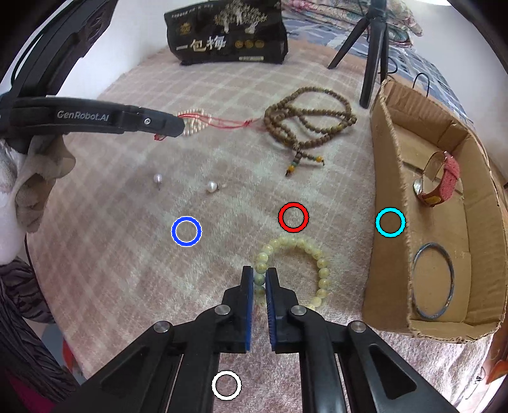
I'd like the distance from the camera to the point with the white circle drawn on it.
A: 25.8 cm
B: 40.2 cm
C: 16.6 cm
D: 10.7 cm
D

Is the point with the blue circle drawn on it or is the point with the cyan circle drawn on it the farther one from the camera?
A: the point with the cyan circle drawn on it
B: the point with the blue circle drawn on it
B

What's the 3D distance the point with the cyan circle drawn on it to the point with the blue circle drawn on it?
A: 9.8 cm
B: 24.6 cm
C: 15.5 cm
C

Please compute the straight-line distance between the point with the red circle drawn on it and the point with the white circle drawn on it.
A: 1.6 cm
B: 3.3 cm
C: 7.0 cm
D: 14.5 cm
D

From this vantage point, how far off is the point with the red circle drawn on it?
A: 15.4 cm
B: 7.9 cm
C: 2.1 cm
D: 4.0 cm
A

